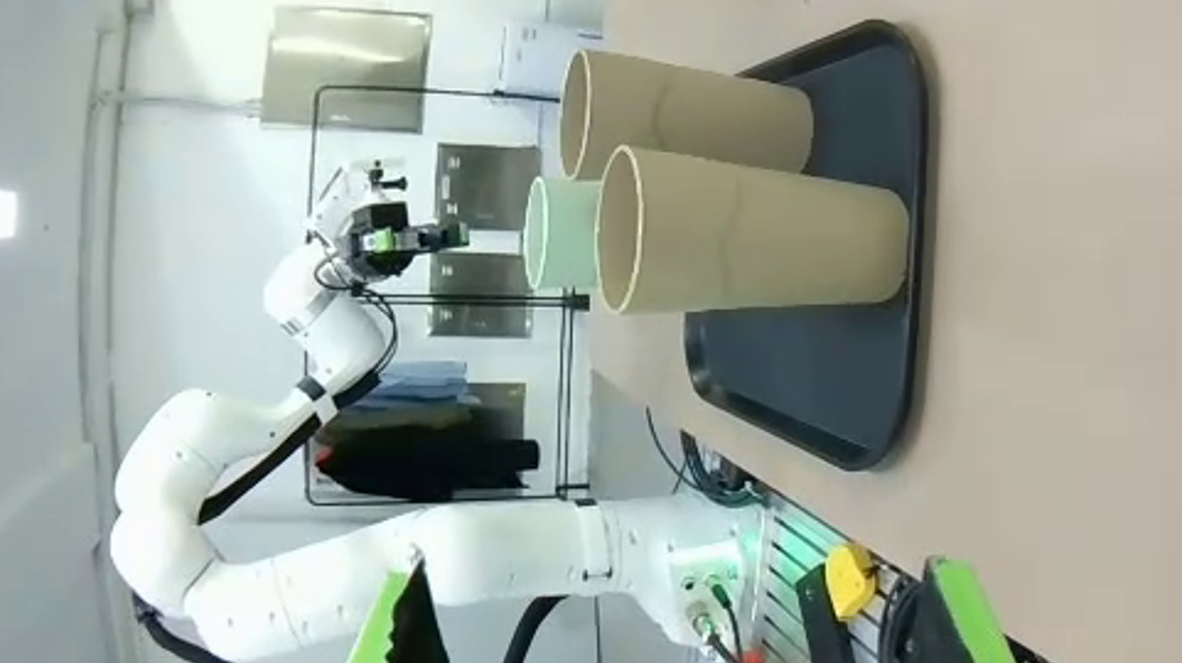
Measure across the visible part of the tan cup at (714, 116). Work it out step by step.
Physical span: about 17.0 cm
Edge pixels: (561, 116), (812, 116)
Span in the image = 812 - 561 = 251 px
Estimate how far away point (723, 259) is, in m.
0.434
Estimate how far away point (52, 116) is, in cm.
309.5
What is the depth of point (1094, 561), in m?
0.337
